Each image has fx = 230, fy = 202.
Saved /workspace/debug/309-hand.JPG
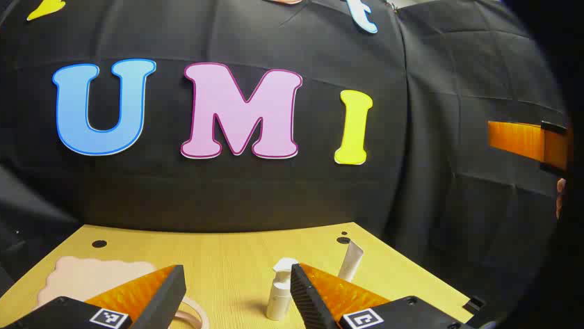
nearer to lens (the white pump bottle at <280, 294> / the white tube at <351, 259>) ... white pump bottle
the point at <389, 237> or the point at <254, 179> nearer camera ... point at <254, 179>
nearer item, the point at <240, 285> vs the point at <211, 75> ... point at <240, 285>
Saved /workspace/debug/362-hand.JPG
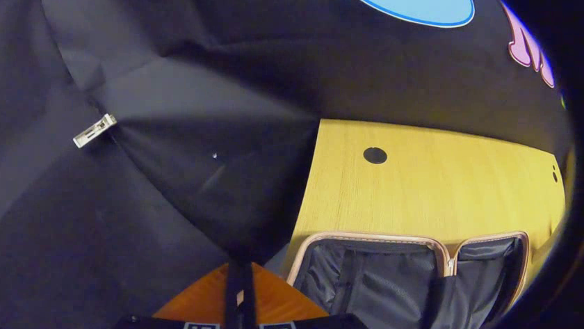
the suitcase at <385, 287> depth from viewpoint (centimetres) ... 25
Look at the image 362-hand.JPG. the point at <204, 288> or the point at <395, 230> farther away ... point at <395, 230>
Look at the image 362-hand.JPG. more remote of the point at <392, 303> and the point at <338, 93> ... point at <338, 93>
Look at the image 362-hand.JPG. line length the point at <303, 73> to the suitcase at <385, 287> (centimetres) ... 44
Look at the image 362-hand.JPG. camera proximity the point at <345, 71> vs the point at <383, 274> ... point at <383, 274>
